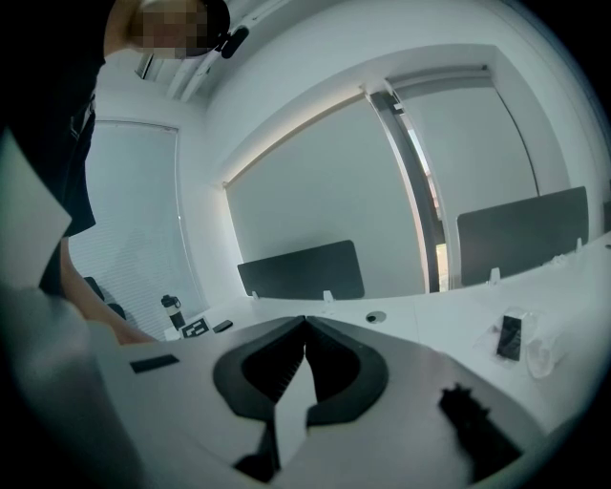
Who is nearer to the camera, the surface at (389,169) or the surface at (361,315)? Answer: the surface at (361,315)
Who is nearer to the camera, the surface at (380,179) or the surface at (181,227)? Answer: the surface at (380,179)
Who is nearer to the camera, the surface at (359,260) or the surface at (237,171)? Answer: the surface at (359,260)
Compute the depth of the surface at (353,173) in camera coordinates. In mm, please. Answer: 619 mm
